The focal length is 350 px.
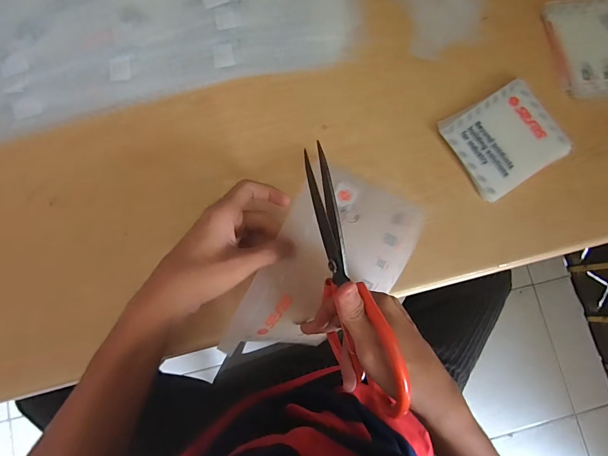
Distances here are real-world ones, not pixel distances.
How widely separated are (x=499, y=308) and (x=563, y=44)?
39.7cm

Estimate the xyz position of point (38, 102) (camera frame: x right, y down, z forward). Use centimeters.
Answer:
(-27.6, -13.0, 39.8)

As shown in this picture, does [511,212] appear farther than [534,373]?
No

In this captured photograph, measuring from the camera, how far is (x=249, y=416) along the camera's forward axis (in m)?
0.436

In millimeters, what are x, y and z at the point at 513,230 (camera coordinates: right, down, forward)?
(221, 3, 359)

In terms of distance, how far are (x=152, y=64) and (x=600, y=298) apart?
4.418 feet

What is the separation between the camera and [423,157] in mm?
380

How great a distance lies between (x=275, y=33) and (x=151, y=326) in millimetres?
329

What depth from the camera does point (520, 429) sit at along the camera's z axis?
3.400 ft

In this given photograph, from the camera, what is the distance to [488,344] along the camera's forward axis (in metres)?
1.081

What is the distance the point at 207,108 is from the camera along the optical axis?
393mm

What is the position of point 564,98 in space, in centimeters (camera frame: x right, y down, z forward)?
(29.3, -14.4, 38.4)

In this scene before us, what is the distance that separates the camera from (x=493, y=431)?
3.407 feet

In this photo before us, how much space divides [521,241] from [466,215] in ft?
0.211

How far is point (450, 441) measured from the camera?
246mm

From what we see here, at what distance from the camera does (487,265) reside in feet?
1.170

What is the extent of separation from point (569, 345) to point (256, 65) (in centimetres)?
120.8

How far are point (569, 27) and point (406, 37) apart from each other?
184 millimetres

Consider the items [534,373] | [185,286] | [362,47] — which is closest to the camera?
[185,286]

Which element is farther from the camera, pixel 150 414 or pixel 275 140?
pixel 150 414

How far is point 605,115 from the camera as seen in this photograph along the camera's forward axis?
0.377 metres

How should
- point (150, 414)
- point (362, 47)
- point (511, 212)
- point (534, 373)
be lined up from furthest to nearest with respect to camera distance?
point (534, 373) → point (150, 414) → point (362, 47) → point (511, 212)

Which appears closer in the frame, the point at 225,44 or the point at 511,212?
the point at 511,212
